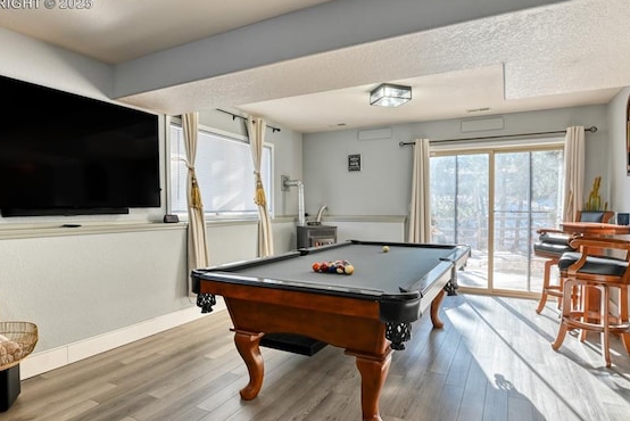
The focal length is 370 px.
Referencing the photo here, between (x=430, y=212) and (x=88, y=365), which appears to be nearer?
(x=88, y=365)

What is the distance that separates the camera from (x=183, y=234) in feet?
12.4

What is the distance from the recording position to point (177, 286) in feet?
12.3

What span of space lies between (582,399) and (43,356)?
3.65m

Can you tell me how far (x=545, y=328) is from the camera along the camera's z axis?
11.7ft

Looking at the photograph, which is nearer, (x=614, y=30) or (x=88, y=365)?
(x=614, y=30)

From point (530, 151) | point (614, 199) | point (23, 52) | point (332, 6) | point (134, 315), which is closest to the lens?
point (332, 6)

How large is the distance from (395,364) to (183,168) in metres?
2.83

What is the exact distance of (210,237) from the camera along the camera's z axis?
13.6ft

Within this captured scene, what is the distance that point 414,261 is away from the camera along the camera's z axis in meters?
2.90

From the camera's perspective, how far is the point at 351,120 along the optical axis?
17.3ft

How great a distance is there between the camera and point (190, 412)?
213cm

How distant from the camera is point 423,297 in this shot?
1.73 metres

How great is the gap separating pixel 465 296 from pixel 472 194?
144 cm

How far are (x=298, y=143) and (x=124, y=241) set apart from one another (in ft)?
11.5

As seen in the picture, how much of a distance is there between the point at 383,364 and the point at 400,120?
4.13m

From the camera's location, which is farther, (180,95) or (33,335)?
(180,95)

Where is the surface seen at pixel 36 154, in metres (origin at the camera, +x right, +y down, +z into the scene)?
(-1.98, -0.40, 2.61)

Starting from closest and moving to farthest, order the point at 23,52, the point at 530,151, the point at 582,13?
the point at 582,13, the point at 23,52, the point at 530,151

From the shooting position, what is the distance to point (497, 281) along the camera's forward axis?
16.6ft

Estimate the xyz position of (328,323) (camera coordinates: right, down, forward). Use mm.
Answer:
(70, 601, 1933)

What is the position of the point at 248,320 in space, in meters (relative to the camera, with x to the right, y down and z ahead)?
(-0.40, 0.66, 2.20)

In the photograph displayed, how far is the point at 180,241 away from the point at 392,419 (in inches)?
104
